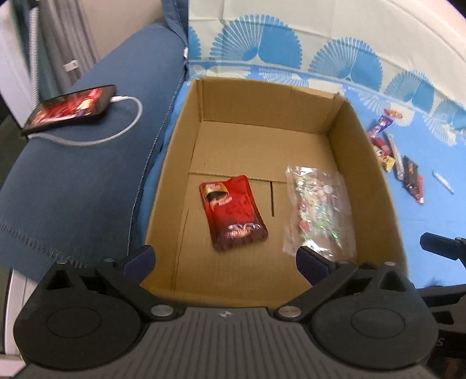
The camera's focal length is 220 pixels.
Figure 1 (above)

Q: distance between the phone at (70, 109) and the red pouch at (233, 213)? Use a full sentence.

A string stretched from the phone at (70, 109) to the red pouch at (233, 213) would measure 288 millimetres.

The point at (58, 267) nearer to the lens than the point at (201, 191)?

Yes.

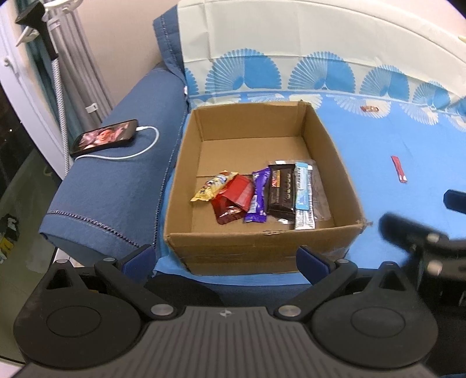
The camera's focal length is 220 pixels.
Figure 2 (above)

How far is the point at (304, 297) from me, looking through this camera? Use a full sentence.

From where the picture was taken, the point at (304, 297) is about 66 millimetres away.

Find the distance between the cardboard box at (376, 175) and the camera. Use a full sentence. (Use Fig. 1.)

The image puts the cardboard box at (376, 175) at a depth of 255 millimetres.

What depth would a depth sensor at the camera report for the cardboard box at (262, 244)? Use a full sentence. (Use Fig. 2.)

The cardboard box at (262, 244) appears at a camera distance of 282 millimetres.

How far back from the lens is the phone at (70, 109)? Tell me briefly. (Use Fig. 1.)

The depth of the phone at (70, 109) is 232 millimetres.

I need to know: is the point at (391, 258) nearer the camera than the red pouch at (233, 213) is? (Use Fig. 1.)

Yes.

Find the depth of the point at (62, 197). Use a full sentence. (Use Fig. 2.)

The z-distance from the camera to the point at (62, 197) is 303 millimetres.

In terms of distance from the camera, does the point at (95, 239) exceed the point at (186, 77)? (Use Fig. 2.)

No.

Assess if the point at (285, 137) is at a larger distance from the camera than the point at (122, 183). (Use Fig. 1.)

Yes.

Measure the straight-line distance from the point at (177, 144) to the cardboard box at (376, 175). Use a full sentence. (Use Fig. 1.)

The segment joining the point at (177, 144) and the cardboard box at (376, 175) has a length of 281 millimetres.

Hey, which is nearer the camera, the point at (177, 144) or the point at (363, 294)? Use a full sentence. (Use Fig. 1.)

From the camera's viewpoint, the closer of the point at (177, 144) and the point at (363, 294) is the point at (363, 294).

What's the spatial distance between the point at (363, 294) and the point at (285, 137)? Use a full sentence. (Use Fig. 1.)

Between the point at (363, 294) and the point at (285, 137), the distance is 383 millimetres.

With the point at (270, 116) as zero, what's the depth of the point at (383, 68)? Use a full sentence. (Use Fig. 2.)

Relative to the point at (270, 116), the point at (383, 68) is further back by 80 millimetres.

